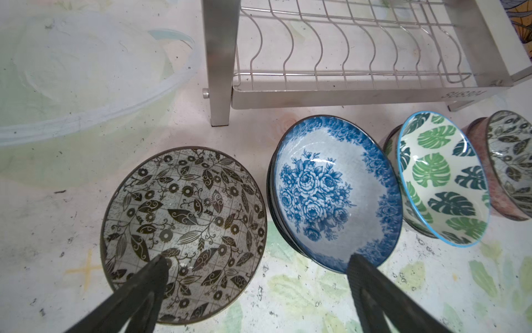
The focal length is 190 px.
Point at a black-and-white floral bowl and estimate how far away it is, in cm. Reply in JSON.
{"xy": [184, 230], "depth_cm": 18.1}
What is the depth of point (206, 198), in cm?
19.0
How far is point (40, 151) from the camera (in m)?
0.18
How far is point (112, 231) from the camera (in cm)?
13.4
